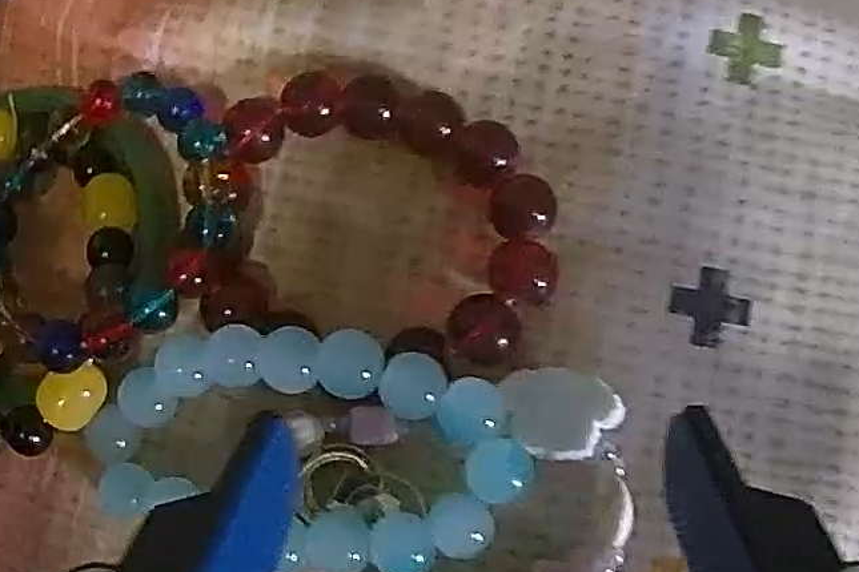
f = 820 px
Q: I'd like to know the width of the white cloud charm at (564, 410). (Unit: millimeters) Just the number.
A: 22
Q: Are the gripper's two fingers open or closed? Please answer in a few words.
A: Open, spread apart
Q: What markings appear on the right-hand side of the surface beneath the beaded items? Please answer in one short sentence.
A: The surface bears plus-shaped cross marks and rows of small dark specks.
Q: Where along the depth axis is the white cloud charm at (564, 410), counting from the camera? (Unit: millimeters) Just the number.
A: 145
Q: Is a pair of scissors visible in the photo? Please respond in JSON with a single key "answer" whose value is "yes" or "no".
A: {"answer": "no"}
